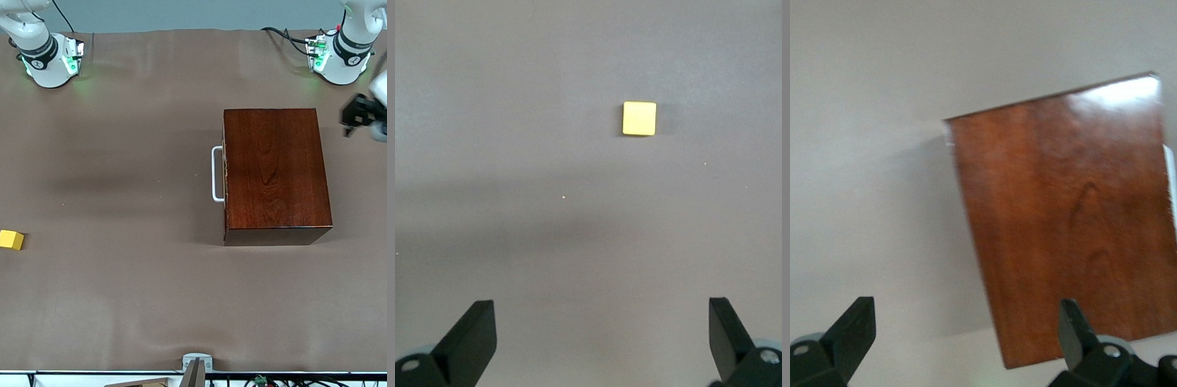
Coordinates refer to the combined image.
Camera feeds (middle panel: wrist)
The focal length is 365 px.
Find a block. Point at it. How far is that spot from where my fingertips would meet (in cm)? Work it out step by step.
Where the fingertips would meet: at (602, 305), depth: about 16.4 cm
Block: at (639, 119), depth: about 55.7 cm
Ahead = object depth - fingertip depth = 55.7 - 16.4 = 39.3 cm
Right of the fingertips: about 3.1 cm
Down from the fingertips: about -14.2 cm
Total distance = sqrt(ahead^2 + right^2 + down^2) = sqrt(39.3^2 + 3.1^2 + (-14.2)^2) = 41.9 cm
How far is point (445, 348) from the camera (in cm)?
11.5
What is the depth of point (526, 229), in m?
0.632
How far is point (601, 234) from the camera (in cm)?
63.3
